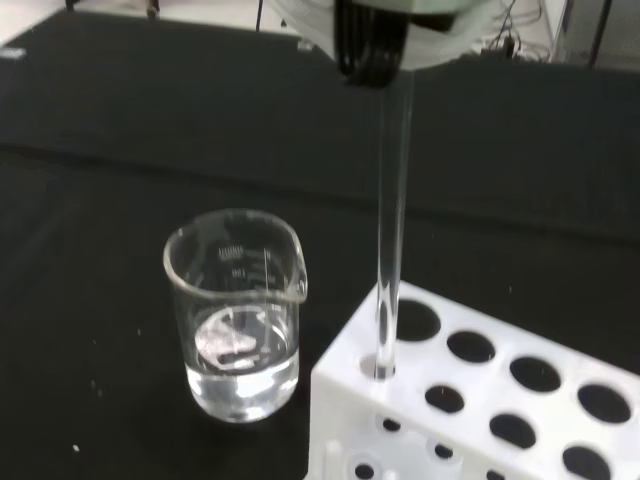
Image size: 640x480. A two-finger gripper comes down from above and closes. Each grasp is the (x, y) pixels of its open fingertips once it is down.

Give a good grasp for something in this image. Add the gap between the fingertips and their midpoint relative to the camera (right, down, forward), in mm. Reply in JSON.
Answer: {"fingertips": [[148, 301], [322, 282]], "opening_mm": 90, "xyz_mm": [-44, 27, 318]}

